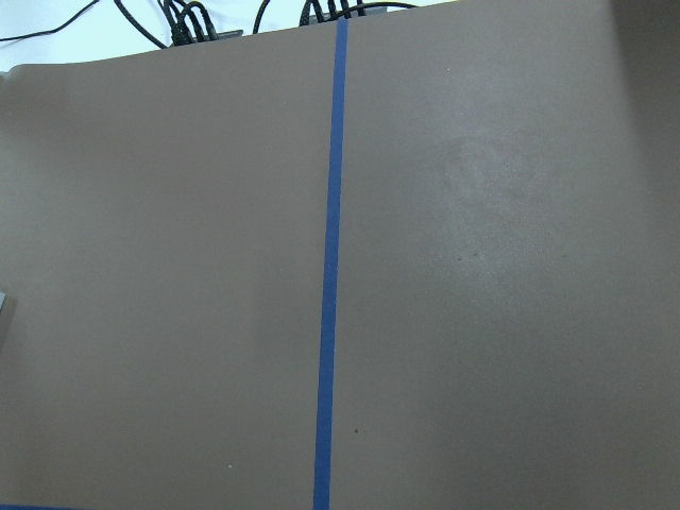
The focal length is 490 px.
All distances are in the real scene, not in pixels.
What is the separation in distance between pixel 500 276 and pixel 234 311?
18.8cm

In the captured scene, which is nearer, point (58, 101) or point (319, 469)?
point (319, 469)

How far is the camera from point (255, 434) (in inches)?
12.59

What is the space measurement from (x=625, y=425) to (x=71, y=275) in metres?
0.408

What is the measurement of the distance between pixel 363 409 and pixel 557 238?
6.66 inches

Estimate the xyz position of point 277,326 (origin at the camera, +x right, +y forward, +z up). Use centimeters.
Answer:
(-4.4, 34.4, -5.2)

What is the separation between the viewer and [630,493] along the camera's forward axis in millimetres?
264

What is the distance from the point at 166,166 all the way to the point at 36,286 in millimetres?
145

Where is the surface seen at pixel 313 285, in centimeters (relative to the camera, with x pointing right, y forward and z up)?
(-1.9, 35.0, -2.3)

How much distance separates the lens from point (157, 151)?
16.90 inches

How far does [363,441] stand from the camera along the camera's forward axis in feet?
0.996

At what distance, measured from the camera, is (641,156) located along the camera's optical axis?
33.3cm

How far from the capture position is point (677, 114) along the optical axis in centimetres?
33.8

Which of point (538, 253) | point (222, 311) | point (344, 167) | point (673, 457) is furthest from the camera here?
point (344, 167)

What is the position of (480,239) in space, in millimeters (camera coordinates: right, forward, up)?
(96, 336, 9)

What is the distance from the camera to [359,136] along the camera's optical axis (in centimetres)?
38.9

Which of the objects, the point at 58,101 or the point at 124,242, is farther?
the point at 58,101

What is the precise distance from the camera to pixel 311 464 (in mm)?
305

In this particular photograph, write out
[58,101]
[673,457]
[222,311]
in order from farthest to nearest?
[58,101] > [222,311] > [673,457]

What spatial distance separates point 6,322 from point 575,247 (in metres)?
0.435

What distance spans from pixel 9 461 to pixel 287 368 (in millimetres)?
216

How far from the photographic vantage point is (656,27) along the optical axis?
0.368m

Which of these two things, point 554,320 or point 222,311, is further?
point 222,311
